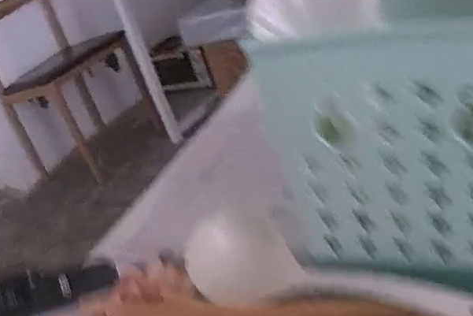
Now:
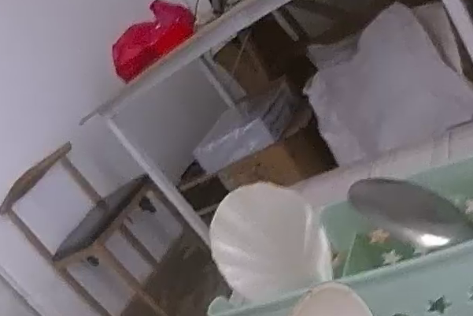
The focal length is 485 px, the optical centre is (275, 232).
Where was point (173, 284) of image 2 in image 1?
[113, 150]
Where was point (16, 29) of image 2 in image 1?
out of view
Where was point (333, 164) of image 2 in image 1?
hidden
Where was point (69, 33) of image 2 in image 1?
out of view
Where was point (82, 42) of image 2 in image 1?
out of view
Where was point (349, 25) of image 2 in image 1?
out of view
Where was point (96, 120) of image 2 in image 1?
out of view
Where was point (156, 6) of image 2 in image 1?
out of view
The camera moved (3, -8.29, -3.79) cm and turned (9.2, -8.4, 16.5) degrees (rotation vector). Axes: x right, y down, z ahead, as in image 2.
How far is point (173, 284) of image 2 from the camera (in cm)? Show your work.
Match in image 1: (113, 150)
Lens distortion: too large to triangulate
Depth ≈ 186.9 cm
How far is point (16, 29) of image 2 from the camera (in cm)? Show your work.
Match in image 1: out of view, so can't triangulate
Depth ≈ 181.6 cm
